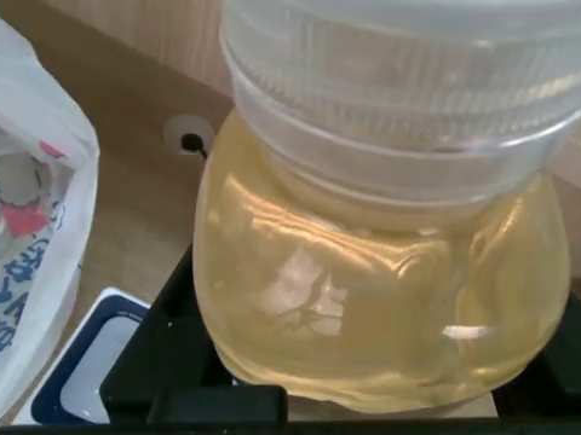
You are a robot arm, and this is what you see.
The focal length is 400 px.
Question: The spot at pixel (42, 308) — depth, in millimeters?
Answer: 281 millimeters

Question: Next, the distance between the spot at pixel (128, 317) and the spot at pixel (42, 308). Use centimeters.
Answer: 6 centimeters

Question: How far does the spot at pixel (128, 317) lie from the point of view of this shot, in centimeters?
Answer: 31 centimeters

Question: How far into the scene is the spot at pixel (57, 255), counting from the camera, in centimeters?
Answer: 30 centimeters

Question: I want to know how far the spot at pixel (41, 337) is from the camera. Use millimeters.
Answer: 271 millimeters

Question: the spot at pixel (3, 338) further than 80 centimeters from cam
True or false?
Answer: false

